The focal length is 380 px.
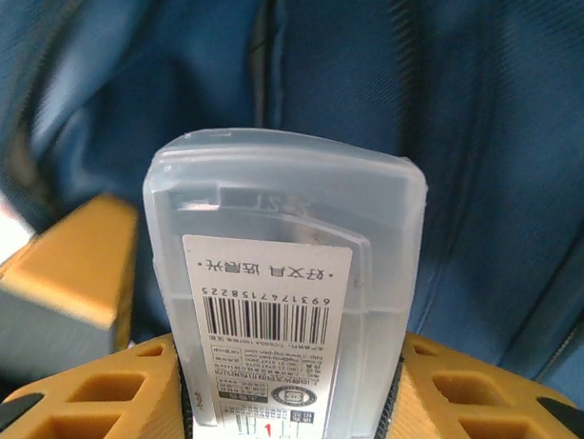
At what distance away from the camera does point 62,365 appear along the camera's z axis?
12.5 centimetres

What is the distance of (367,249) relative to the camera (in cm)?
6.1

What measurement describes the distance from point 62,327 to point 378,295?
0.345 ft

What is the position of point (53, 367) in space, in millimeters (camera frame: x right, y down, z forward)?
(-81, 50, 125)

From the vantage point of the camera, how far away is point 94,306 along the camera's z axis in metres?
0.116

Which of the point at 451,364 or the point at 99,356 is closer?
the point at 451,364

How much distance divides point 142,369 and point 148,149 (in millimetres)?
77

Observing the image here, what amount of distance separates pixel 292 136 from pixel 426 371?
5.1cm

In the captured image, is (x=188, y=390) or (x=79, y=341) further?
(x=79, y=341)

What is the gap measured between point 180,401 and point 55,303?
0.210 feet

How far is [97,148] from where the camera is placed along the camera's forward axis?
0.118 meters

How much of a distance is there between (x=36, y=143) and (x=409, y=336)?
0.120m

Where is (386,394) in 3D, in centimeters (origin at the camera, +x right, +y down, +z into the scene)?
(1.9, 3.6, 7.7)

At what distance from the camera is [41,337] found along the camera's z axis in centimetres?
11.9

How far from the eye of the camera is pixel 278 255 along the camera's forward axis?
0.061 m

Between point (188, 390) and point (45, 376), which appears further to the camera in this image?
point (45, 376)

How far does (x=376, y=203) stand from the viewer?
0.059 metres

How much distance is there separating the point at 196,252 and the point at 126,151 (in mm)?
78

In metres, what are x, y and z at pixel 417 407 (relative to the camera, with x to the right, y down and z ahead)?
(0.022, 0.032, 0.065)

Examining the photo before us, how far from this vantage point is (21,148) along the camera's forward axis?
0.111 m

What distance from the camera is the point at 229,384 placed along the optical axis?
7.5 cm
